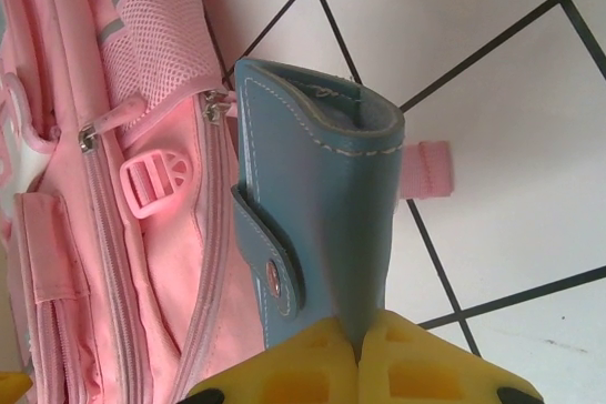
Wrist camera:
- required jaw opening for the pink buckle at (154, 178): 3.9 cm
